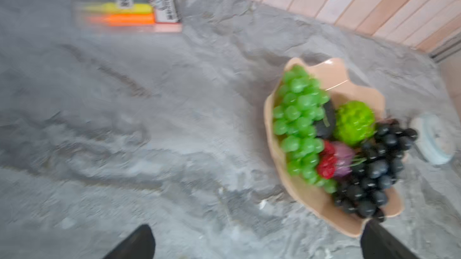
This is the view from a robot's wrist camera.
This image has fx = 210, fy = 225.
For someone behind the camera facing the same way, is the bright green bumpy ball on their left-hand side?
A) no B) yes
A)
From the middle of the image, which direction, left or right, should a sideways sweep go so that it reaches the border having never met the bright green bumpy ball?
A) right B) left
B)
